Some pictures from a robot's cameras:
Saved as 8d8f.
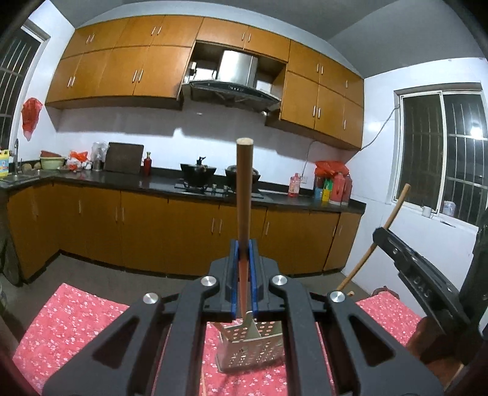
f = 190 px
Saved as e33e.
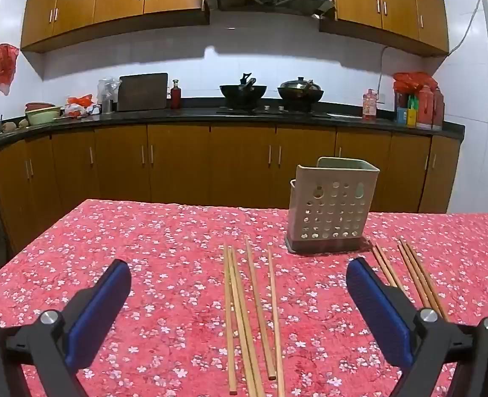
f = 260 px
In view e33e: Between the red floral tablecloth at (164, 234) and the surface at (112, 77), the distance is 192cm.
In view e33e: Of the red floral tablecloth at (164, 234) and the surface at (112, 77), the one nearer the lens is the red floral tablecloth at (164, 234).
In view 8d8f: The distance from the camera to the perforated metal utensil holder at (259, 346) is 25cm.
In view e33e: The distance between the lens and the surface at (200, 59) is 180cm.
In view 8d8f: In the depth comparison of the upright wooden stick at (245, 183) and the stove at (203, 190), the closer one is the upright wooden stick.
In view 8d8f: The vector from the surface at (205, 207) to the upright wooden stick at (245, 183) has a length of 130cm.
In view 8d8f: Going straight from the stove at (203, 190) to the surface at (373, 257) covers 179cm.
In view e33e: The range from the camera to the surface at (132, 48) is 174cm.
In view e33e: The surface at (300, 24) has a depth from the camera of 172cm.
